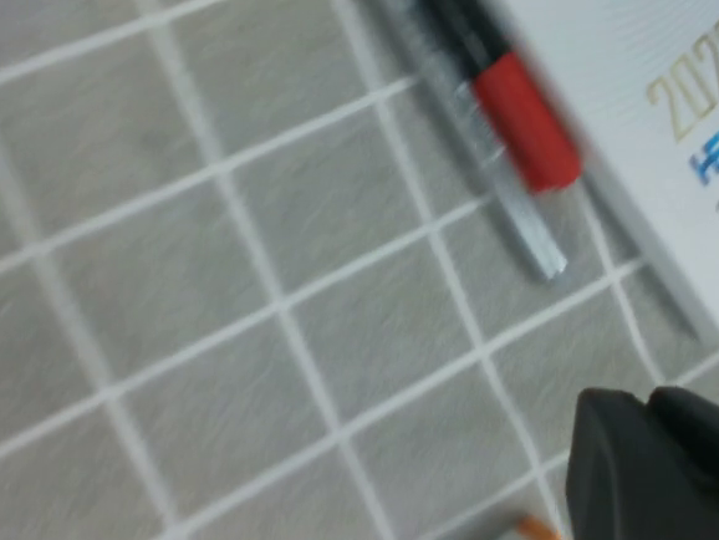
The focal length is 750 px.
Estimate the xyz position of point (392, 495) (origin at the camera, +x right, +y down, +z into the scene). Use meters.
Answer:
(0.009, 0.062, 0.207)

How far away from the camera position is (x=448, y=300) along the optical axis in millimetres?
213

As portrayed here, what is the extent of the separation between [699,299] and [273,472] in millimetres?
136

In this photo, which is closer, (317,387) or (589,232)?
(317,387)

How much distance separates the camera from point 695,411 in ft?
0.353

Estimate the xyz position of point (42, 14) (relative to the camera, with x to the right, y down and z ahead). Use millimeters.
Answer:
(-76, -61, 183)

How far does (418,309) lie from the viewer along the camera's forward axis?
0.690 ft

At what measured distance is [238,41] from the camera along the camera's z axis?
0.646 feet

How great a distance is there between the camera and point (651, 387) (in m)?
0.232

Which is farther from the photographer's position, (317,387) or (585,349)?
(585,349)

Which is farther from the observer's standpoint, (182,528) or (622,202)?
(622,202)

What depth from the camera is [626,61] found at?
0.219 meters

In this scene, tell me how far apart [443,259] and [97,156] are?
95mm

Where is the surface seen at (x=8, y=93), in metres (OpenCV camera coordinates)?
(-0.083, -0.042, 0.181)

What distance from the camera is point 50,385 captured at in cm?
18.2

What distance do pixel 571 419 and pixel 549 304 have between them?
0.035 meters

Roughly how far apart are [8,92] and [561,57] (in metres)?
0.144

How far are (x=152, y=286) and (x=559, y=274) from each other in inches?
4.54

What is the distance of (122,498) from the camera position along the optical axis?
187 millimetres

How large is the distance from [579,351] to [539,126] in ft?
0.220

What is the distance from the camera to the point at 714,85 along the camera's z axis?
0.228 meters
